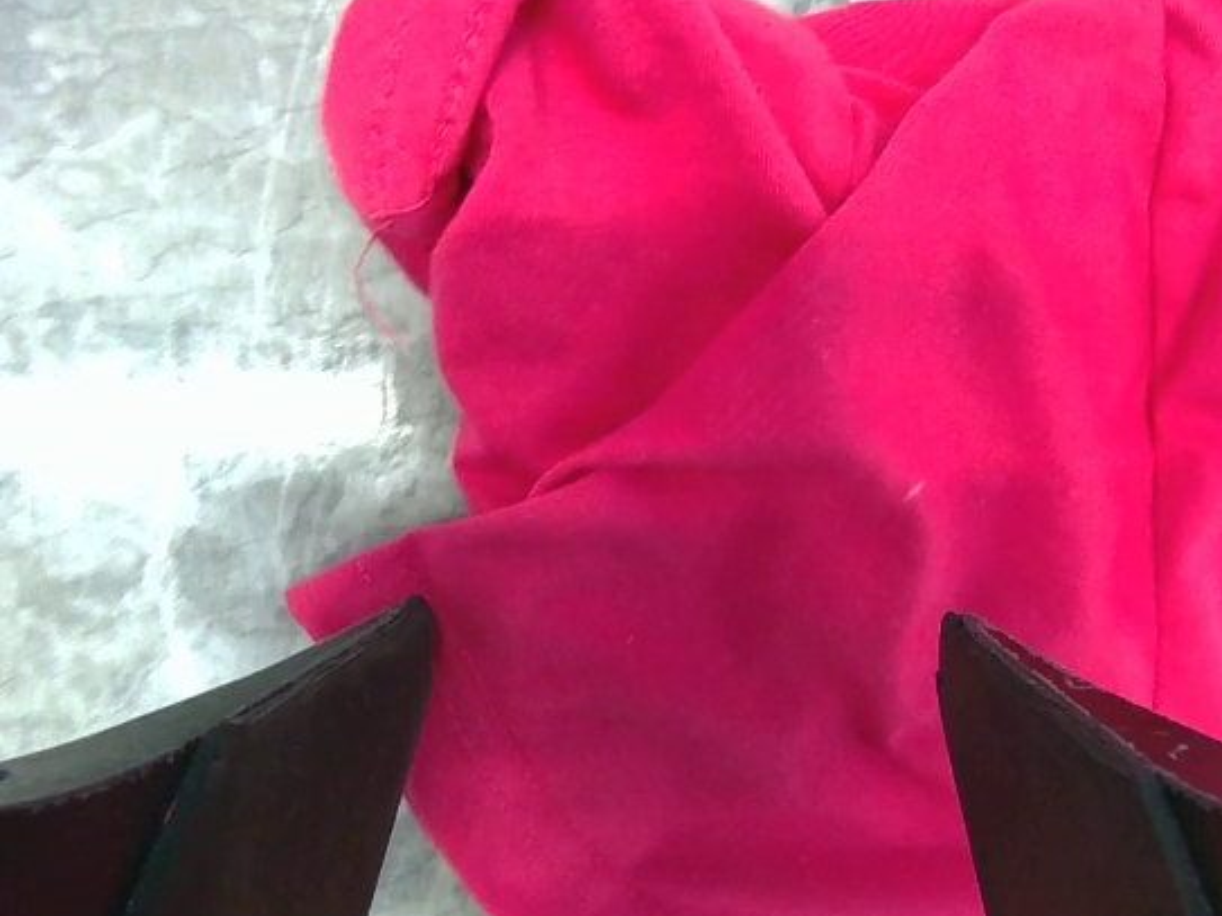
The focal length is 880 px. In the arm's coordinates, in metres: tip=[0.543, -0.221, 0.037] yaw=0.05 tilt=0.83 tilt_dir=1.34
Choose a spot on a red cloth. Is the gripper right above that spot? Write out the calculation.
Red cloth: at (878, 316)
Spot straight below the gripper: (680, 626)
Gap right in the picture ≈ 0.030 m
Gap up in the picture ≈ 0.052 m
Picture right, in the arm's axes = (cos(yaw), sin(yaw)) = (cos(0.05), sin(0.05)) = (0.999, 0.050)
Picture up, in the arm's axes = (-sin(yaw), cos(yaw)) = (-0.050, 0.999)
Move = gap right * picture right + gap up * picture up = 0.030 * (0.999, 0.050) + 0.052 * (-0.050, 0.999) = (0.027, 0.053) m
Target = tip + move = (0.543, -0.221) + (0.027, 0.053) = (0.570, -0.168) m
Distance to move = sqrt(0.027^2 + 0.053^2) = 0.059 m
Lined up (within 0.02 m)? 0.059 >= 0.02, so no
